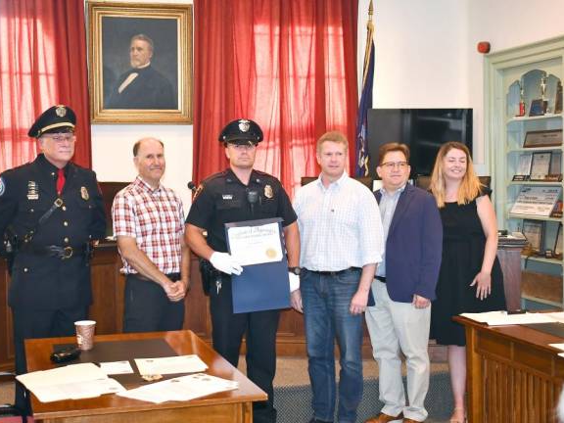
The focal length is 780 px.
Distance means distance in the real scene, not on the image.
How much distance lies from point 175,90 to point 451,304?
392cm

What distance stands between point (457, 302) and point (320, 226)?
926mm

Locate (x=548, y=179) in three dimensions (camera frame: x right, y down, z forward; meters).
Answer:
(2.36, -0.28, 6.89)

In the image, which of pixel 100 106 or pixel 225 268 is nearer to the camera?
pixel 225 268

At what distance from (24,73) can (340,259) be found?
4177mm

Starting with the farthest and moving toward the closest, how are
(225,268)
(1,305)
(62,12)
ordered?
1. (62,12)
2. (1,305)
3. (225,268)

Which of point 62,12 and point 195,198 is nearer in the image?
point 195,198

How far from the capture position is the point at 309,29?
7.50 metres

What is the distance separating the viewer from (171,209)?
12.7 ft

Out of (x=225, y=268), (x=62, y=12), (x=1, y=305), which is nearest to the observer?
(x=225, y=268)

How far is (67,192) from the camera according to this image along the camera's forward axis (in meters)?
3.72

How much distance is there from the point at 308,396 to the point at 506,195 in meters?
3.68

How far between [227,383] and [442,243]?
6.59 ft

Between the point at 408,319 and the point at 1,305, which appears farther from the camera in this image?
the point at 1,305

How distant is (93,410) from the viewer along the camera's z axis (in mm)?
2162

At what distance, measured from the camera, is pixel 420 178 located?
16.8ft

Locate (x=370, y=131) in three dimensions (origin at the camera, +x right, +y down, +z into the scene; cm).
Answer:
(83, -74, 724)

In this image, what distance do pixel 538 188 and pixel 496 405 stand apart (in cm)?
425

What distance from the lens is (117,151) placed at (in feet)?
23.7

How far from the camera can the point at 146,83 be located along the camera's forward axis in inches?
284

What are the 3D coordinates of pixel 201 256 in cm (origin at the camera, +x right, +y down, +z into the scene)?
(-39, 21, 370)

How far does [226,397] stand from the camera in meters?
2.30

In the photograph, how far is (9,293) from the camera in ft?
12.1
